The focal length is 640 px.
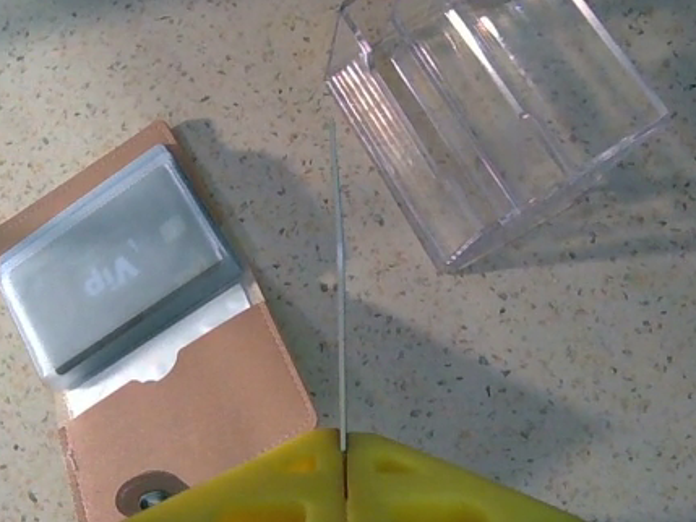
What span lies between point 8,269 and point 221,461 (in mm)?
131

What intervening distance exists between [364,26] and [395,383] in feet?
0.510

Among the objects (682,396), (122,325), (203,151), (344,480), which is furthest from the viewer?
(203,151)

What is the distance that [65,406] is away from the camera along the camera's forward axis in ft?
0.891

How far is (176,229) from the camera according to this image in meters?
0.267

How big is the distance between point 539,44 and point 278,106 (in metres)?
0.116

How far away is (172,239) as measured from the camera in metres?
0.267

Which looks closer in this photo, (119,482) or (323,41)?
(119,482)

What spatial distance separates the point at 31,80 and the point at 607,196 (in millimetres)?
273

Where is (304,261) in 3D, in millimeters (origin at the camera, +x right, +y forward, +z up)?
(-19, 272, 0)

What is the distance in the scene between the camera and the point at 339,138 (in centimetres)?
27.6

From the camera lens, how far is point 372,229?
0.269 metres

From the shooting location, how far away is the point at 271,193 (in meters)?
0.278

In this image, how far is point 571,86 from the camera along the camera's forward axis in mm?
262

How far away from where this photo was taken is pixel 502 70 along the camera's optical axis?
0.268m

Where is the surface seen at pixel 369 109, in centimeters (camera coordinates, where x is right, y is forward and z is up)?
(0.9, 27.5, 6.6)

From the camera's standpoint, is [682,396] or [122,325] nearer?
[682,396]

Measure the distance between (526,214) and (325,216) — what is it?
3.28 inches

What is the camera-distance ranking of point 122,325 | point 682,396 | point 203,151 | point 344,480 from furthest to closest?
point 203,151 → point 122,325 → point 682,396 → point 344,480

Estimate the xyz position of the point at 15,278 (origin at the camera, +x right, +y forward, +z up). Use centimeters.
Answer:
(-14.7, 27.7, -0.7)

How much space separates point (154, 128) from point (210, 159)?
29 mm

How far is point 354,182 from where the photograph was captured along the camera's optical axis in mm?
273
